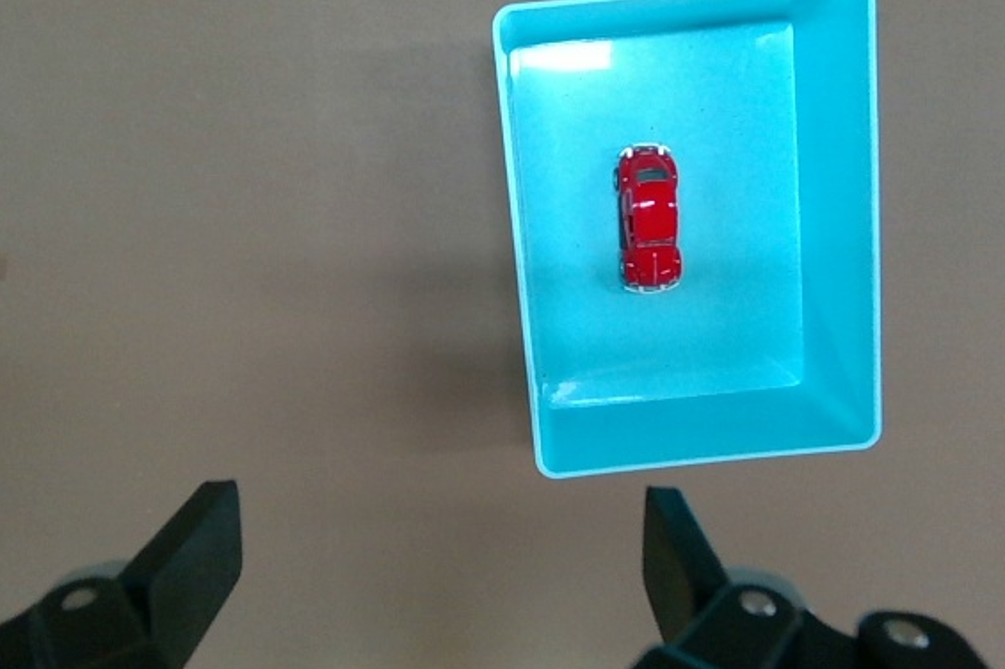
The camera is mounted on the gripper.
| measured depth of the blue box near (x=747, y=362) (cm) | 56.6 |
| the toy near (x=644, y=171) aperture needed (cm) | 4.4 |
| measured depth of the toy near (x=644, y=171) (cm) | 51.3 |
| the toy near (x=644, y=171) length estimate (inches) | 4.4 |
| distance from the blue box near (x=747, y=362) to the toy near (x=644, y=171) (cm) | 18.7 |
